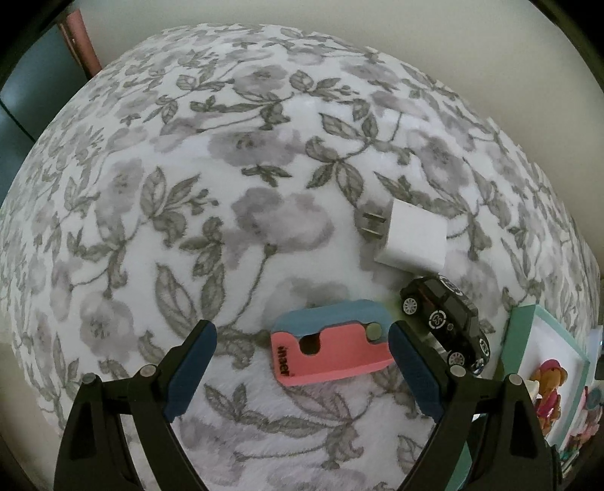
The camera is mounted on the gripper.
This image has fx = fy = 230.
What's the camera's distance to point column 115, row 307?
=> 135mm.
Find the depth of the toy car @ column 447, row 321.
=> 105mm.
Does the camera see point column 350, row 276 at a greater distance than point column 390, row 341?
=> Yes.
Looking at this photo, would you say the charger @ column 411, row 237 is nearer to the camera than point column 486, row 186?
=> Yes.
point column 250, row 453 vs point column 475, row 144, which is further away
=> Point column 475, row 144.
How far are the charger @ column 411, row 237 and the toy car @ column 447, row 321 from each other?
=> 55mm.
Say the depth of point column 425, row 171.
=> 172mm.
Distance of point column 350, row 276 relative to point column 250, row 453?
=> 144mm.
